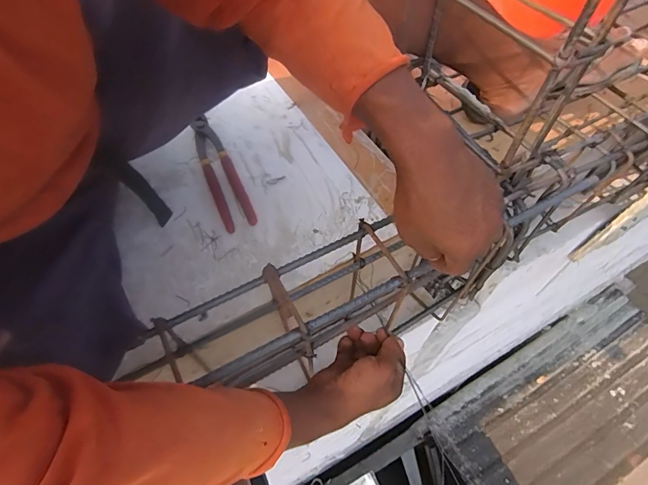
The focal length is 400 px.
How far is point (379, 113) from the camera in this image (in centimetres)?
28.2

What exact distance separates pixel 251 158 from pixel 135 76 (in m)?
0.189

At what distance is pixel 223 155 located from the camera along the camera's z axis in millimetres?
560

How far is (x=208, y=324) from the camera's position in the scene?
0.446 meters

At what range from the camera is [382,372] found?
39.3cm

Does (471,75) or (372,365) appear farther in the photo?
(471,75)

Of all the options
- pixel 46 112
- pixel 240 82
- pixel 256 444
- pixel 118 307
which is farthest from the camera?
pixel 240 82

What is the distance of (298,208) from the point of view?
0.527 meters

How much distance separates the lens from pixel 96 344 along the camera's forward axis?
343 millimetres

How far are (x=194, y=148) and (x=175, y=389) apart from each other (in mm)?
389

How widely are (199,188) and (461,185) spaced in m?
0.376

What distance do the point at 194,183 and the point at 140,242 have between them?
0.111 m

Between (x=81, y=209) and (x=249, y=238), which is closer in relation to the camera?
(x=81, y=209)

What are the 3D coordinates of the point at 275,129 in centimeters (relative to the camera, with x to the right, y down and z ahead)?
(-7.3, -17.2, 60.1)

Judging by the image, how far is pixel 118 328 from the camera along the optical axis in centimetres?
36.7

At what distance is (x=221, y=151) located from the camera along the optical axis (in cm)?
56.3

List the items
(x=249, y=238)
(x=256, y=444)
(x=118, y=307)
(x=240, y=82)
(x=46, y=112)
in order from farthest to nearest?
1. (x=249, y=238)
2. (x=240, y=82)
3. (x=118, y=307)
4. (x=256, y=444)
5. (x=46, y=112)

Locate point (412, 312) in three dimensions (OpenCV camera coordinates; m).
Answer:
(0.142, 0.112, 0.638)

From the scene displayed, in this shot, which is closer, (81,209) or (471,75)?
(81,209)

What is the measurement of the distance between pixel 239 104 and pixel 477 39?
1.155ft

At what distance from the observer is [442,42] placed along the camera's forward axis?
0.489m

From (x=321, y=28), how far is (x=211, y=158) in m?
0.332

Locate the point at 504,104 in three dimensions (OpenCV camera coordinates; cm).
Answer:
(24.5, -18.9, 54.6)
